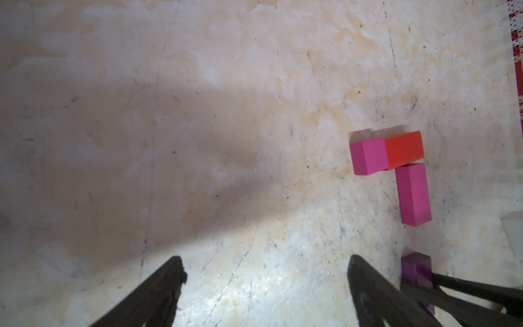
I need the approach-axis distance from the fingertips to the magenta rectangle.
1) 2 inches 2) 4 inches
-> 2
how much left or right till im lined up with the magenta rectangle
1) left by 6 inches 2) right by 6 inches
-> 2
